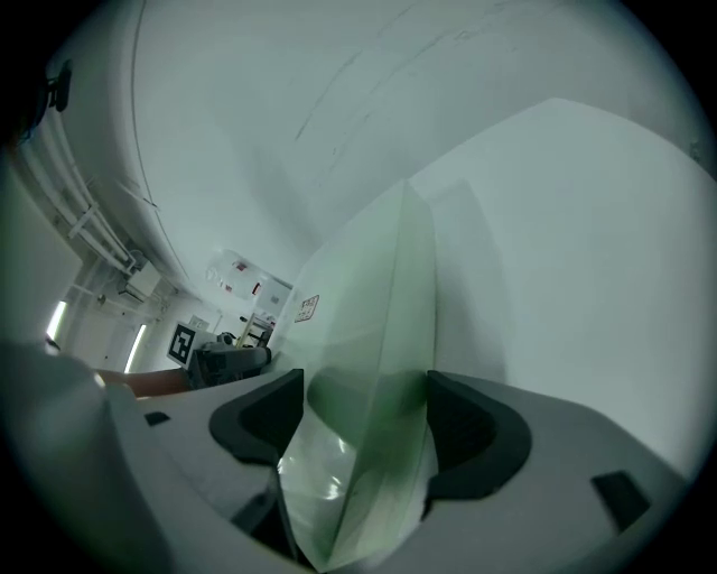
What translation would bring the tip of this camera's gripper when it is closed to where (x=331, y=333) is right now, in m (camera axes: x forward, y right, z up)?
(0.005, -0.012, 0.021)

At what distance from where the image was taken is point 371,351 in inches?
3.28

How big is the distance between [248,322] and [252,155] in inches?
103.09

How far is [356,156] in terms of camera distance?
1.599 feet

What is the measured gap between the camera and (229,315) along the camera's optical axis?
13.598 ft

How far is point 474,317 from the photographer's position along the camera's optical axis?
0.11m

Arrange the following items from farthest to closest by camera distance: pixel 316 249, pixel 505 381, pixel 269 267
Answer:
1. pixel 269 267
2. pixel 316 249
3. pixel 505 381

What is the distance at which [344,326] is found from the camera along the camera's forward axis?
0.10m

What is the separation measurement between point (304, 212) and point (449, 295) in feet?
2.55

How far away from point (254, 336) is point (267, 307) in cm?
313.6

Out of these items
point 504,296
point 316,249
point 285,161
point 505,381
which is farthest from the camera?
point 316,249

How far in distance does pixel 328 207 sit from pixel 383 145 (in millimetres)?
347

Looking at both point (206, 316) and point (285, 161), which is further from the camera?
point (206, 316)

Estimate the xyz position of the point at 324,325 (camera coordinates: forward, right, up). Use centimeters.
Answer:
(12.0, -2.5, -2.9)

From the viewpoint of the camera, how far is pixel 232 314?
12.424ft

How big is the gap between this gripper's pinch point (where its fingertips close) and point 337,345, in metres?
0.02

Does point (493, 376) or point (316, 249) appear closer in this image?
point (493, 376)

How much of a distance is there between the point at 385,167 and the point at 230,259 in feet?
4.41

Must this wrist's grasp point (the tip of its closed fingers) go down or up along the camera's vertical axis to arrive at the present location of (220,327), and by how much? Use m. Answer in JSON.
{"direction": "down", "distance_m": 1.124}

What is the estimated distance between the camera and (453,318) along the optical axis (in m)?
0.12

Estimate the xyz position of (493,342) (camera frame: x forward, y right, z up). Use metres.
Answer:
(0.091, 0.088, -0.037)

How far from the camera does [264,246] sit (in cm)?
102.7

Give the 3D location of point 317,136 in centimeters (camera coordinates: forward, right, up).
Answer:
(44.4, -13.7, 49.6)

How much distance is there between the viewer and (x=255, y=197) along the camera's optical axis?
2.312 feet

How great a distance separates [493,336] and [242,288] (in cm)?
153.5

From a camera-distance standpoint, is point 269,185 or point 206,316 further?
point 206,316

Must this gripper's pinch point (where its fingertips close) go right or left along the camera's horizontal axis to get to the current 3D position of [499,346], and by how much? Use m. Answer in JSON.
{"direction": "right", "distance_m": 0.097}
